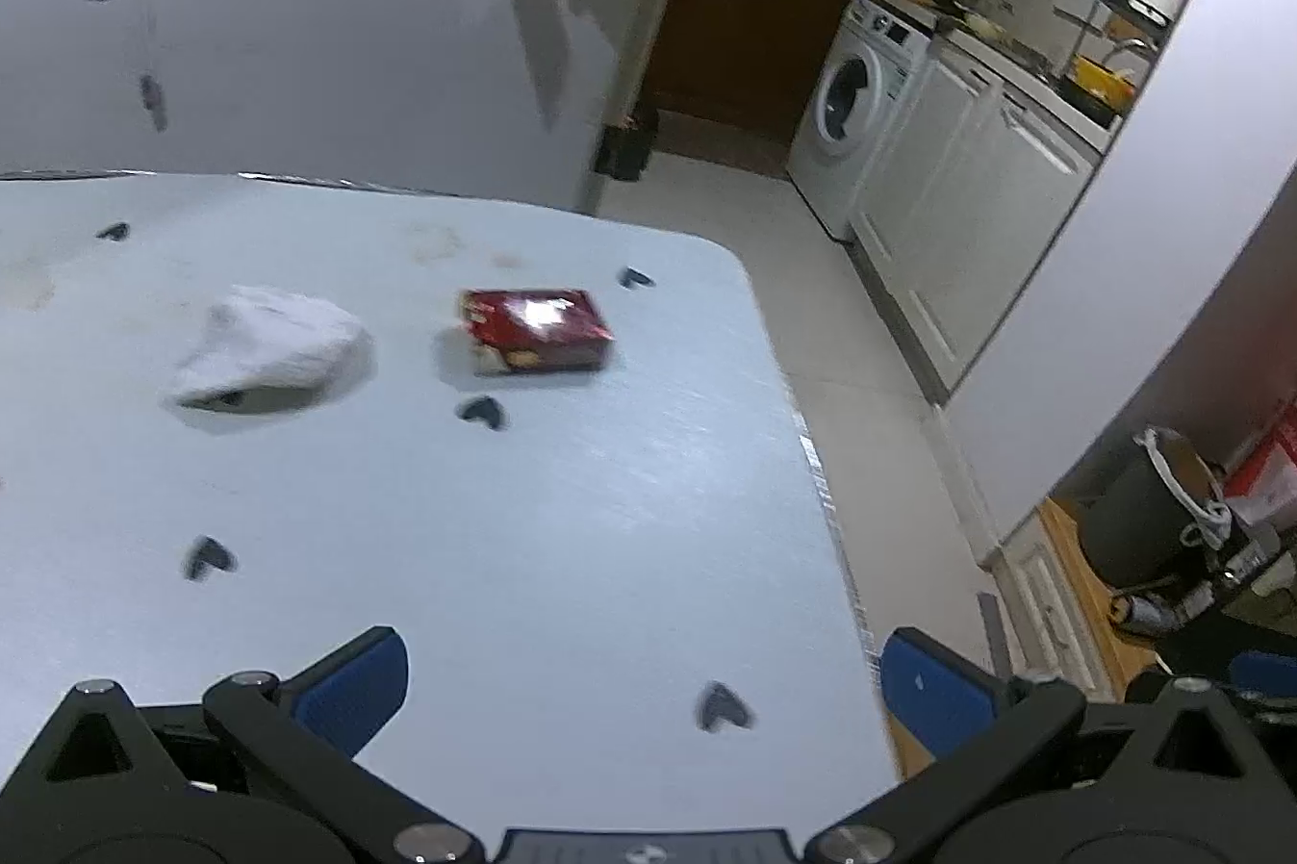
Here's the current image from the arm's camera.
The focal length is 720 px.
**Question:** Pulling a string tight with the small red glossy snack packet located at (x=535, y=332) as the anchor and the crumpled white tissue as the far end, which way does it stretch in the image, right or left?
[A] right
[B] left
**Answer:** [B] left

**Question:** In this frame rotated by 180 degrees, is the crumpled white tissue to the left or right of the small red glossy snack packet located at (x=535, y=332)?
[A] right
[B] left
**Answer:** [A] right

